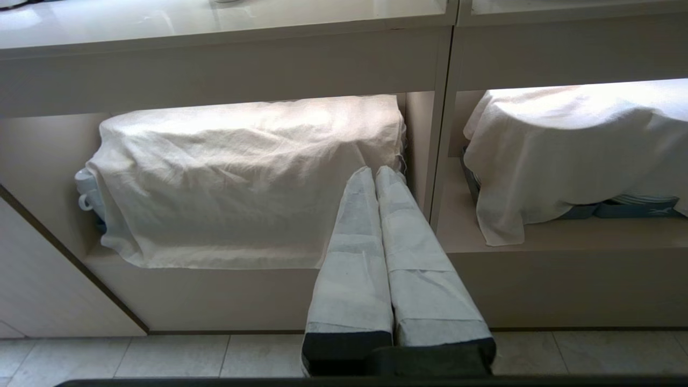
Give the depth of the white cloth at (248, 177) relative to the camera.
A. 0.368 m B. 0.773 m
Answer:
B.
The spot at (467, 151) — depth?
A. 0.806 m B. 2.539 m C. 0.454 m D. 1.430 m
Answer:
A.
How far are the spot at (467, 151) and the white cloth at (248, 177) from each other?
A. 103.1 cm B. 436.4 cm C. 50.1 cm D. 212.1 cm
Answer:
C.
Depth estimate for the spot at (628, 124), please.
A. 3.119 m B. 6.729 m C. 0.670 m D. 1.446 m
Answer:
C.
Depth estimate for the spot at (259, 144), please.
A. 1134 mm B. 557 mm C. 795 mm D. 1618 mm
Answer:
C.
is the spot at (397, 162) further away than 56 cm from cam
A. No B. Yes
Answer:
B.
